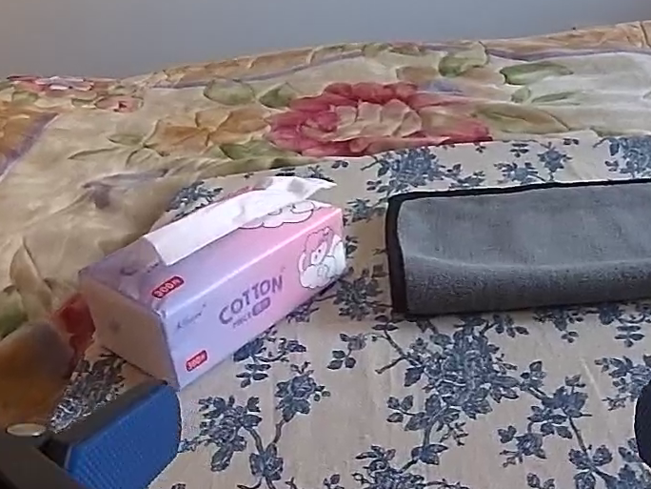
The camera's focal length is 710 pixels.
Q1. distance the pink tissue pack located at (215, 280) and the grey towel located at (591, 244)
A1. 10.4 inches

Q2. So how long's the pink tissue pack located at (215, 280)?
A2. 6.9 inches

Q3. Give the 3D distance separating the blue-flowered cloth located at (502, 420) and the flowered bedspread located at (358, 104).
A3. 24.5 inches

